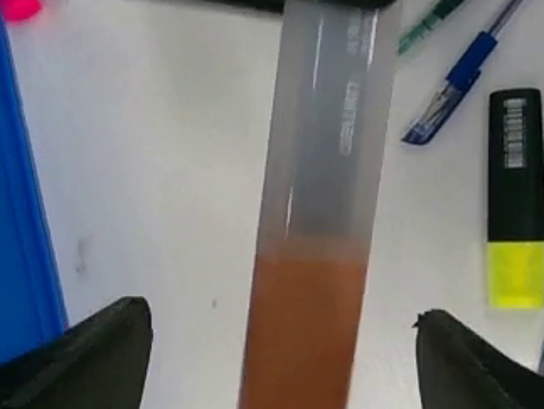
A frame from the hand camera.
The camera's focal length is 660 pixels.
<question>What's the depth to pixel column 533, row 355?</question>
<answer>31.8 cm</answer>
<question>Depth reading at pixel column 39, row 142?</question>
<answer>43.1 cm</answer>
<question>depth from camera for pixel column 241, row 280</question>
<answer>37.8 cm</answer>
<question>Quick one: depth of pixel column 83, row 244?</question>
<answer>41.9 cm</answer>
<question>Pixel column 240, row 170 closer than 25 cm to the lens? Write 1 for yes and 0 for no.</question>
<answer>0</answer>
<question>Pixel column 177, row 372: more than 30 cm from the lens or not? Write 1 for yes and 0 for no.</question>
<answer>1</answer>
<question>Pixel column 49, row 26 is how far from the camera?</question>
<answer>42.7 cm</answer>
